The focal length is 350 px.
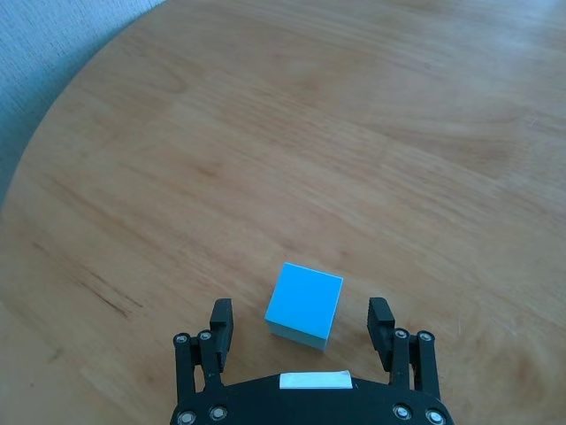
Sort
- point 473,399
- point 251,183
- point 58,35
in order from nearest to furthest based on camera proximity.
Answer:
point 473,399, point 251,183, point 58,35

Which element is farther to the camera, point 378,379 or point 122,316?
point 122,316

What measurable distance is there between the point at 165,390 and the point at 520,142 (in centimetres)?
27.1

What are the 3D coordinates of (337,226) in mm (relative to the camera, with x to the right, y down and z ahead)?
(36, 6, 215)

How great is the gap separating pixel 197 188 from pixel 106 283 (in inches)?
3.23

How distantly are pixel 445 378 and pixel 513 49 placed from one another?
10.68 inches

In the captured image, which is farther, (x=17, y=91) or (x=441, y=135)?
(x=17, y=91)

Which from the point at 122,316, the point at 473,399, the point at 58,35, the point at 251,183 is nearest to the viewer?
the point at 473,399

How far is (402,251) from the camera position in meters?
0.204

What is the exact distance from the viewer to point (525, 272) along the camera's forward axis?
192 mm

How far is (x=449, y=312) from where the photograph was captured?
0.184 metres

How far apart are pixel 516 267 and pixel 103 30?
39.8 centimetres

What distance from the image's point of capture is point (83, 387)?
17.8 centimetres

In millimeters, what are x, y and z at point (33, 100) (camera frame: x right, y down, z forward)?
(-236, -111, 330)

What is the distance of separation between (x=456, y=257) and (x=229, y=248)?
0.439ft

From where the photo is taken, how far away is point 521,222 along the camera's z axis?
0.207m

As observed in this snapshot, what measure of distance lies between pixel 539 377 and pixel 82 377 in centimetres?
23.0

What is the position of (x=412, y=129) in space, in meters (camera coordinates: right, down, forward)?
(0.096, -0.062, 0.249)

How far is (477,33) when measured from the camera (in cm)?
29.8

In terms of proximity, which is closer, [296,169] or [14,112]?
[296,169]

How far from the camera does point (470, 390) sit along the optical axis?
6.53 inches

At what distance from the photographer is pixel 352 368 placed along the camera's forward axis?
174 millimetres

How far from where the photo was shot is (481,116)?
0.251m
